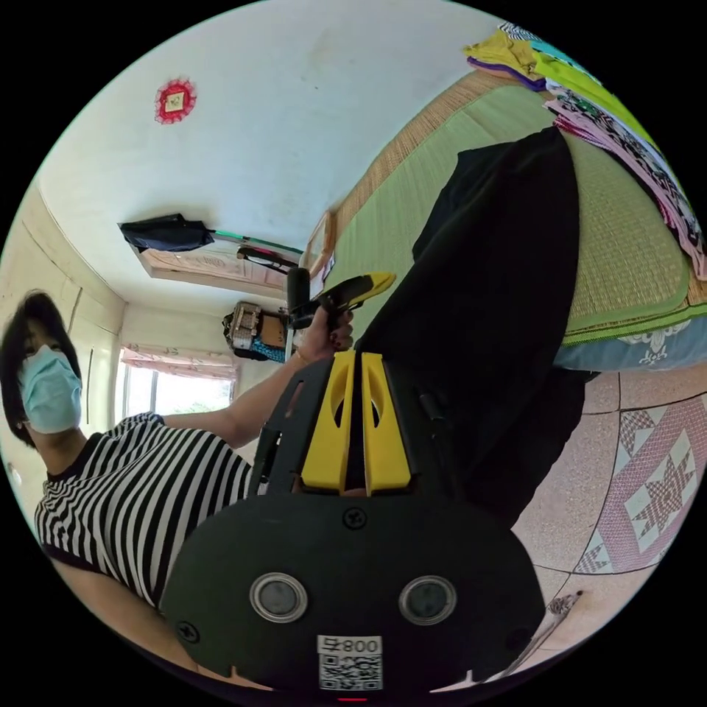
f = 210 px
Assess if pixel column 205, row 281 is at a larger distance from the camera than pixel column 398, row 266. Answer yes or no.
yes
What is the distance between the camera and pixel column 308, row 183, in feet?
approx. 3.7ft
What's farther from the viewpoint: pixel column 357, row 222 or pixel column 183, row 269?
pixel column 183, row 269
